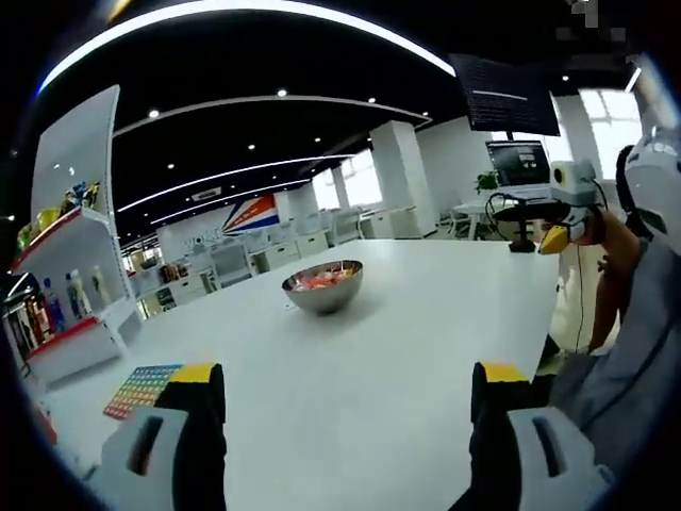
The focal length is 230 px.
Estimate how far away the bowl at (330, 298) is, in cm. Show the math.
Real size ≈ 16.9 cm
Edges: (291, 300), (362, 276)
Size in the image = √((362 − 291)² + (300 − 276)²) = 75 px
Depth = focal length × real size ÷ size in the image = 230 × 16.9 ÷ 75 = 51.8 cm
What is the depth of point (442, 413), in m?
0.195
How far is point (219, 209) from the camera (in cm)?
556.5
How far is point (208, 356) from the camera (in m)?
0.410
